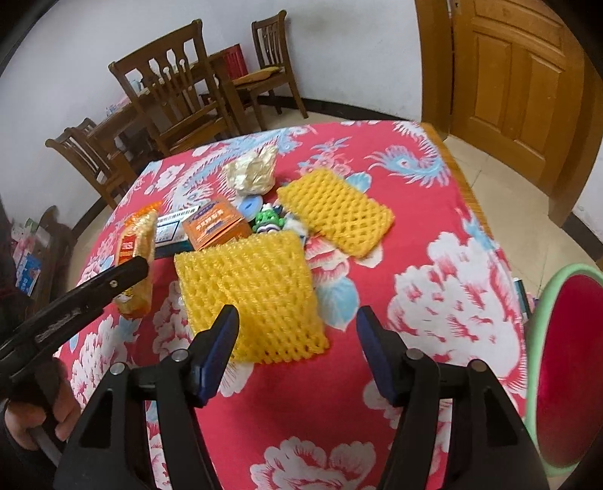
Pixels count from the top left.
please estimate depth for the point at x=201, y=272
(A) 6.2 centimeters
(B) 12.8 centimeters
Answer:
(B) 12.8 centimeters
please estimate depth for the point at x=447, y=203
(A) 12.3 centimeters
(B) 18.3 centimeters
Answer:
(B) 18.3 centimeters
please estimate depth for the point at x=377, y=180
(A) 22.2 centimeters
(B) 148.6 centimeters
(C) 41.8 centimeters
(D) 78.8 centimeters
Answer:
(A) 22.2 centimeters
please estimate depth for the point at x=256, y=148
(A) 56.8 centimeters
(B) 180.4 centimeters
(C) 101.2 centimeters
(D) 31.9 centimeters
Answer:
(D) 31.9 centimeters
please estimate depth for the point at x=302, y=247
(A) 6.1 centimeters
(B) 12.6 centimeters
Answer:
(B) 12.6 centimeters
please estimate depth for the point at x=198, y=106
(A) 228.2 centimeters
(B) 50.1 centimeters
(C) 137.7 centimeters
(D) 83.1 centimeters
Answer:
(D) 83.1 centimeters
